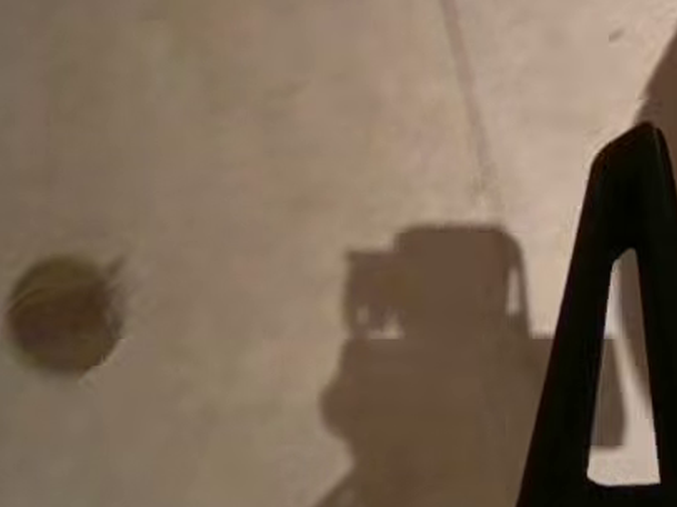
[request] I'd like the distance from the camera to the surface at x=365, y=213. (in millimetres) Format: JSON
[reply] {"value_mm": 571}
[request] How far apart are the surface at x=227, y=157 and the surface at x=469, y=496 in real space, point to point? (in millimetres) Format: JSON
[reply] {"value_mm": 214}
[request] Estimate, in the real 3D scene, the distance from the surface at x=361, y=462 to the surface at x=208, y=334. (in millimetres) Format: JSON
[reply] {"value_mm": 103}
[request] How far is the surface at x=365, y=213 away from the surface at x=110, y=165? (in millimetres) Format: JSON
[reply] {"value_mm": 135}
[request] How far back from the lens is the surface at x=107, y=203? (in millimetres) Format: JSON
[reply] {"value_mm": 603}
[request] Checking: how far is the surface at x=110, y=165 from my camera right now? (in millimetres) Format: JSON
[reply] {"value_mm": 602}
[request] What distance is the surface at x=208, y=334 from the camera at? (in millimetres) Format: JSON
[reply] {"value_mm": 592}
